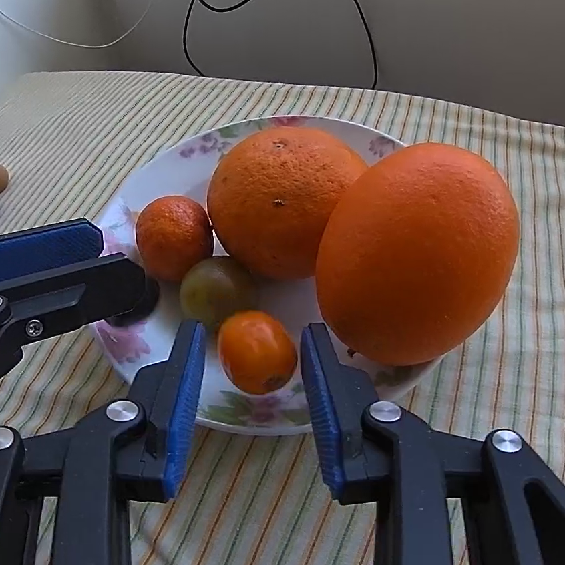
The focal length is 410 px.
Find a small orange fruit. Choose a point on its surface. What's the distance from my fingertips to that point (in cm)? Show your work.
Where the fingertips would meet: pixel (251, 344), depth ≈ 12.9 cm
Small orange fruit: pixel (256, 352), depth ≈ 11.3 cm
Forward = object depth - fingertip depth = 11.3 - 12.9 = -1.6 cm
Right of the fingertips ≈ 0.1 cm
Down from the fingertips ≈ -0.2 cm
Distance = √(forward² + right² + down²) = √((-1.6)² + 0.1² + (-0.2)²) = 1.6 cm
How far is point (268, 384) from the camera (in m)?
0.12
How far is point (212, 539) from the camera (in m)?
0.12
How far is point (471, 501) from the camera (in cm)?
6.1
